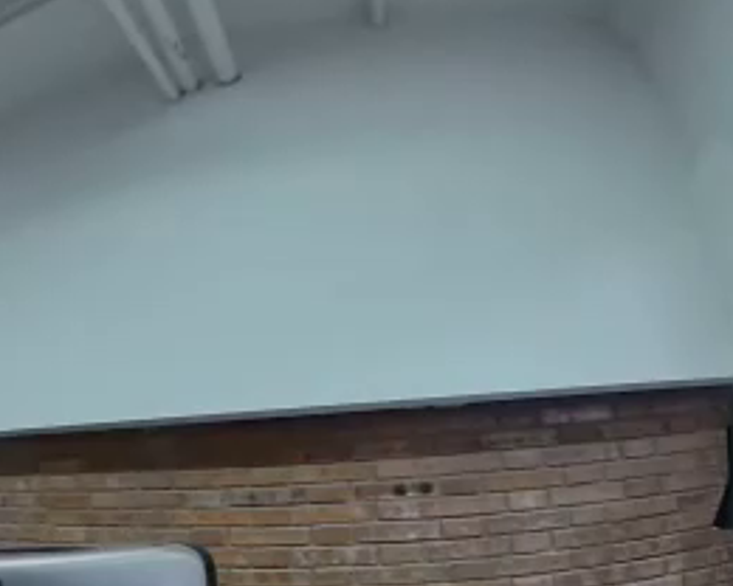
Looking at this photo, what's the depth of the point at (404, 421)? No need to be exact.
1171 mm.
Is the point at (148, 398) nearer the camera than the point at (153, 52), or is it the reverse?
The point at (148, 398).
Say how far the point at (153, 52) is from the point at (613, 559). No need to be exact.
2306 mm.
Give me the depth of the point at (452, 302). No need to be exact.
1187 mm.
